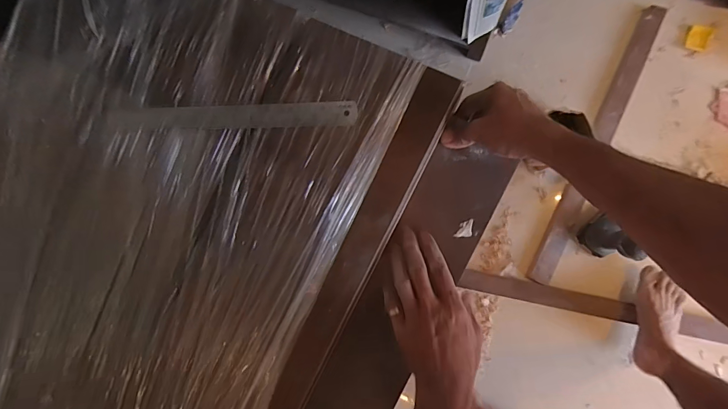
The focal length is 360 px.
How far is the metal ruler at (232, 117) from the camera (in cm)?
44.3
